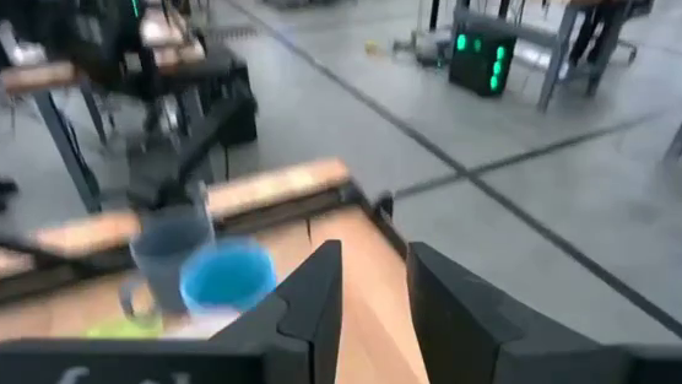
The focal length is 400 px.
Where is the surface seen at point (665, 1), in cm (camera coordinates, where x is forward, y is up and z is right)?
(505.8, 237.8, 406.0)

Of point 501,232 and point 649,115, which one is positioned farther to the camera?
point 649,115

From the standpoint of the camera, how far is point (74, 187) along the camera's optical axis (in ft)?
7.48

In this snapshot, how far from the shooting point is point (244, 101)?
0.77 metres

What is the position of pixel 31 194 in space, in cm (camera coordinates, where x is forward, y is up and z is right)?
(222.4, -1.4, -177.8)

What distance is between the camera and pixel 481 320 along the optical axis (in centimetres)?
6.7

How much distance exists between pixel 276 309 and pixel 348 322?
0.56m

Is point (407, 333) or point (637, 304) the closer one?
point (407, 333)

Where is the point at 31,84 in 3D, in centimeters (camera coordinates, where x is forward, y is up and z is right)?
(141.0, 39.1, -112.3)

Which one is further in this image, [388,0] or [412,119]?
[388,0]

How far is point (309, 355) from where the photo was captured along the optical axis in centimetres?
6.6

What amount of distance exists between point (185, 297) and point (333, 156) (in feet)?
7.52

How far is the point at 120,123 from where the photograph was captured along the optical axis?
265.0 cm

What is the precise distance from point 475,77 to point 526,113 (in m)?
0.51

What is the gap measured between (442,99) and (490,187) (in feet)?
3.93

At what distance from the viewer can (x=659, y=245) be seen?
6.446 feet

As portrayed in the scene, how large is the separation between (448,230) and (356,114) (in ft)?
4.49

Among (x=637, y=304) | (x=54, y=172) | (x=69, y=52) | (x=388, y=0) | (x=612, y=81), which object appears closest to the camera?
(x=69, y=52)

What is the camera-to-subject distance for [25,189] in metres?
2.27

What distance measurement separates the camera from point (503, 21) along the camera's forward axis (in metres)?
3.08

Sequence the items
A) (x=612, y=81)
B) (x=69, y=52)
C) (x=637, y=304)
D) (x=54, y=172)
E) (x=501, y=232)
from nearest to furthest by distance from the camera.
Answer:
(x=69, y=52) → (x=637, y=304) → (x=501, y=232) → (x=54, y=172) → (x=612, y=81)

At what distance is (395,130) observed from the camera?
2.90 metres

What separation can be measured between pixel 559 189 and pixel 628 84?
1957 millimetres
